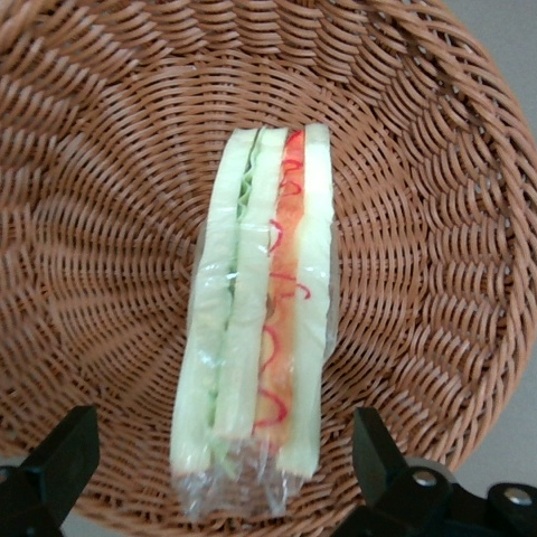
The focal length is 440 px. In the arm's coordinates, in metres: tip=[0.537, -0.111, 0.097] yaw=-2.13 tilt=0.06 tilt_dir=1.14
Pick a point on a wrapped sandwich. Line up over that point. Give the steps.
Wrapped sandwich: pixel (258, 314)
Spot straight below the gripper: (229, 413)
Offset right in the picture ~ 0.012 m
Offset up in the picture ~ 0.039 m
Picture right, in the arm's axes = (cos(yaw), sin(yaw)) = (cos(-2.13), sin(-2.13)) = (-0.531, -0.848)
Picture up, in the arm's axes = (-sin(yaw), cos(yaw)) = (0.848, -0.531)
Move = offset right * picture right + offset up * picture up = 0.012 * (-0.531, -0.848) + 0.039 * (0.848, -0.531) = (0.027, -0.031) m
New position = tip + move = (0.537, -0.111) + (0.027, -0.031) = (0.564, -0.142) m
Distance to move = sqrt(0.027**2 + (-0.031)**2) = 0.041 m
Lined up already (within 0.02 m)? 0.041 >= 0.02, so no
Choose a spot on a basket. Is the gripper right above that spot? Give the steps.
Basket: pixel (36, 224)
Spot straight below the gripper: (229, 413)
Offset right in the picture ~ -0.118 m
Offset up in the picture ~ 0.066 m
Picture right, in the arm's axes = (cos(yaw), sin(yaw)) = (cos(-2.13), sin(-2.13)) = (-0.531, -0.848)
Picture up, in the arm's axes = (-sin(yaw), cos(yaw)) = (0.848, -0.531)
Move = offset right * picture right + offset up * picture up = -0.118 * (-0.531, -0.848) + 0.066 * (0.848, -0.531) = (0.119, 0.065) m
New position = tip + move = (0.537, -0.111) + (0.119, 0.065) = (0.656, -0.046) m
Distance to move = sqrt(0.119**2 + 0.065**2) = 0.136 m
Lined up (within 0.02 m)? 0.136 >= 0.02, so no
